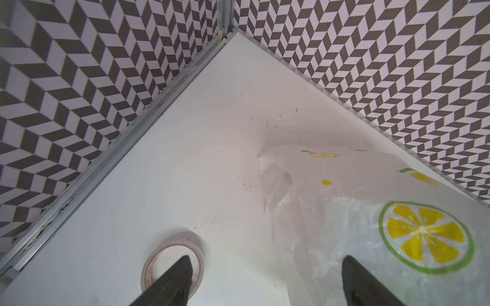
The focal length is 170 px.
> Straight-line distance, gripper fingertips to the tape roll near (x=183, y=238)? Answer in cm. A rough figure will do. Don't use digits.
Twenty-seven centimetres.
